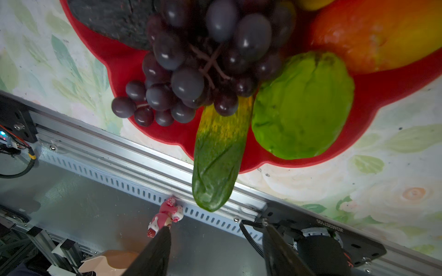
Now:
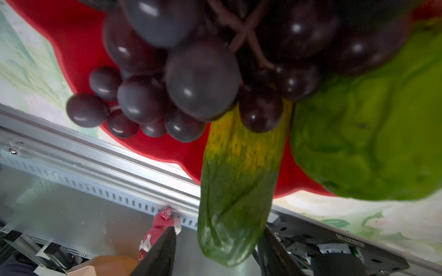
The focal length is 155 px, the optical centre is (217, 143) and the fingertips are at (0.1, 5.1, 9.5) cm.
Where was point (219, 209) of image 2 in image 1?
[204, 166]
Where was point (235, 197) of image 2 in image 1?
[214, 158]
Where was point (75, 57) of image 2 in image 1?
[118, 75]
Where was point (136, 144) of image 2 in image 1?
[152, 131]
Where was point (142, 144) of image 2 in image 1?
[156, 132]
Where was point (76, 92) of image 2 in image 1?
[116, 96]
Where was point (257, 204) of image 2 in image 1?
[228, 162]
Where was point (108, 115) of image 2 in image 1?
[135, 110]
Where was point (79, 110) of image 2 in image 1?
[119, 106]
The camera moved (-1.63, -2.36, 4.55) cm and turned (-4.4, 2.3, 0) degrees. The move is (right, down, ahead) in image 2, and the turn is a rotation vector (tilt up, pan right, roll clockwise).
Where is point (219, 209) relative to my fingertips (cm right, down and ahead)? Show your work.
Match in image 1: (204, 166)
Lens distortion: small
Without the rotation = (204, 166) rotated by (4.4, -2.3, 0) degrees = (198, 154)
Parallax in y = 154 - 209 = -55 px
Pixels from centre = 154 - 143 = 11 px
Depth = (focal length · move down - pixels from centre · move ahead) / parallax = (155 · (-2.36) - 11 · 4.55) / (-55) = (-365.8 - 50.05) / (-55) = -415.85 / (-55) = 7.6 cm
Right of the camera ≈ 0.1 cm
Down from the camera ≈ 3.0 cm
Offset = (right, down, depth) - fingertips = (0.1, 3.0, 7.6) - (0.1, 5.1, 9.5) = (0.0, -2.1, -1.9) cm
Would closing now pinch that exact spot? no
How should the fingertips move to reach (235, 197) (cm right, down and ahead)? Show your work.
Match in image 1: (214, 158)
Lens distortion: small
Without the rotation = (214, 158) rotated by (4.4, -2.3, 0) degrees = (208, 146)
Parallax in y = 146 - 197 = -51 px
Pixels from centre = 146 - 143 = 3 px
Depth = (focal length · move down - pixels from centre · move ahead) / parallax = (155 · (-2.36) - 3 · 4.55) / (-51) = (-365.8 - 13.65) / (-51) = -379.45 / (-51) = 7.4 cm
Right of the camera ≈ 0.9 cm
Down from the camera ≈ 2.4 cm
Offset = (right, down, depth) - fingertips = (0.9, 2.4, 7.4) - (0.1, 5.1, 9.5) = (0.8, -2.7, -2.1) cm
Would closing now pinch that exact spot? no
